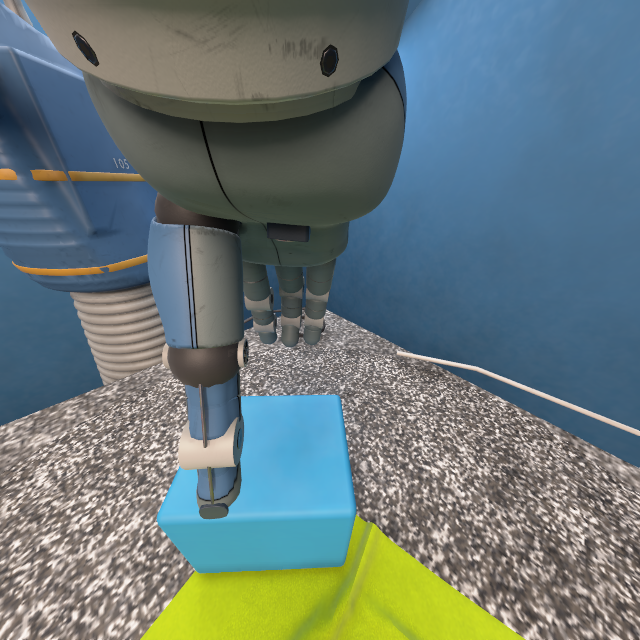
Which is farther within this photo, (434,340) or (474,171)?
(434,340)

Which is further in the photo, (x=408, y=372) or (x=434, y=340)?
(x=434, y=340)

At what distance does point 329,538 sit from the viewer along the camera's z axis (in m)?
0.243

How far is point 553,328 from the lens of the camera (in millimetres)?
1084

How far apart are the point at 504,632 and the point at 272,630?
0.258 m

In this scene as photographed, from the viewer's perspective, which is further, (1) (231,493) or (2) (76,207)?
(2) (76,207)

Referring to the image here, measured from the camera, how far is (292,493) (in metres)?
0.230

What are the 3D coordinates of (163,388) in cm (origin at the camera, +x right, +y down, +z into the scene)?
(-37.3, 16.3, 55.0)

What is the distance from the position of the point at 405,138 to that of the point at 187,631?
1791 millimetres

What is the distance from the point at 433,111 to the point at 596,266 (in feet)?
3.299

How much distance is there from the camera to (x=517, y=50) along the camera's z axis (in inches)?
35.00

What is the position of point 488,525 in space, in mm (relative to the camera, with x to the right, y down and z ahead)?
(248, 302, 339)

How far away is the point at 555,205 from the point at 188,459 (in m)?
1.438

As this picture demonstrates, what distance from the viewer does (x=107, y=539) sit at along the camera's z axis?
12.51 inches

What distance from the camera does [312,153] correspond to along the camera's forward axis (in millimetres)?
61

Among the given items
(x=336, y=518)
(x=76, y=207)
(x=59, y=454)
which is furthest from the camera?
(x=76, y=207)

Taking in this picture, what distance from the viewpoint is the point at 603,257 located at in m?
0.905

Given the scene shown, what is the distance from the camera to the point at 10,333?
1054mm

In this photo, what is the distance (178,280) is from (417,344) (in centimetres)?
173.4

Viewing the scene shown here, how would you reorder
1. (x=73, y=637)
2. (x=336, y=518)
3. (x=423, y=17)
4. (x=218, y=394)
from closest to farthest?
1. (x=218, y=394)
2. (x=336, y=518)
3. (x=73, y=637)
4. (x=423, y=17)

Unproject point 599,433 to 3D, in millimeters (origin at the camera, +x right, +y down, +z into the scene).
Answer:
(1319, 536, 1089)

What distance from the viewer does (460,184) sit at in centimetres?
115.9

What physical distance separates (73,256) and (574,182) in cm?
169.5
